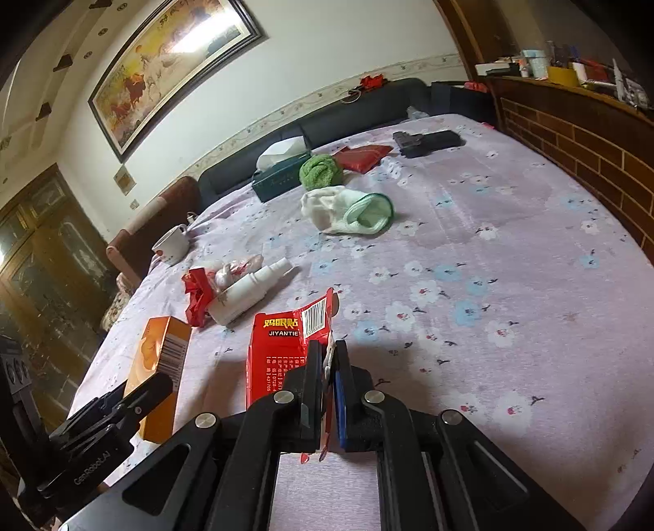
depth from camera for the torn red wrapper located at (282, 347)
145 millimeters.
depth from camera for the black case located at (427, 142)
358 millimeters.
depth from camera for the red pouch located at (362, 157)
419 millimeters.
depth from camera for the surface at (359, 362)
160 millimeters.
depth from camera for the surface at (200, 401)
190 millimeters.
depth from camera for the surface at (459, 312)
150 millimeters.
